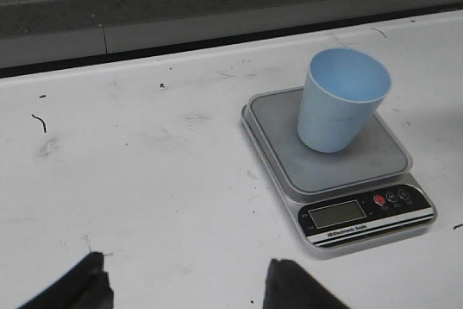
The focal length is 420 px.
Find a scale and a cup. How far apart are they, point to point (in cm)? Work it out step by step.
Scale: at (353, 198), depth: about 42.7 cm
Cup: at (347, 82), depth: about 42.6 cm
Gap across the image: about 11.7 cm
Depth gap = 42.7 - 42.6 = 0.1 cm
Straight-line distance = sqrt(gap across the image^2 + depth gap^2) = sqrt(11.7^2 + 0.1^2) = 11.7 cm
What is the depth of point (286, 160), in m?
0.43
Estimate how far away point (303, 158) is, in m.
0.44
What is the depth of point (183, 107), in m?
0.52
